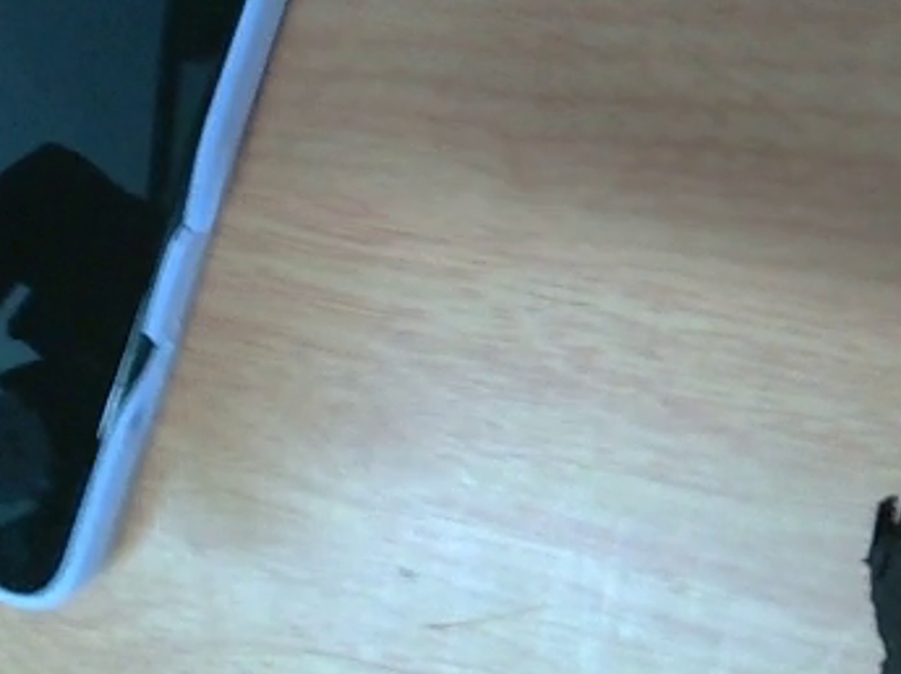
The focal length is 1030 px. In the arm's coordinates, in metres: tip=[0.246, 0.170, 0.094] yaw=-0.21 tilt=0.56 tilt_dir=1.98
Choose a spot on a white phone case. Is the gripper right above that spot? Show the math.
White phone case: pixel (129, 421)
Going straight down, the gripper lands at: (579, 381)
Gap right in the picture ≈ -0.086 m
Gap up in the picture ≈ -0.012 m
Picture right, in the arm's axes = (cos(yaw), sin(yaw)) = (cos(-0.21), sin(-0.21)) = (0.978, -0.208)
Picture up, in the arm's axes = (-sin(yaw), cos(yaw)) = (0.208, 0.978)
Move = gap right × picture right + gap up × picture up = -0.086 × (0.978, -0.208) + (-0.012) × (0.208, 0.978) = (-0.087, 0.006) m
New position = tip + move = (0.246, 0.170) + (-0.087, 0.006) = (0.159, 0.176) m
Length of the move = √((-0.087)² + 0.006²) = 0.087 m
Lined up (within 0.02 m)? 0.087 ≥ 0.02, so no
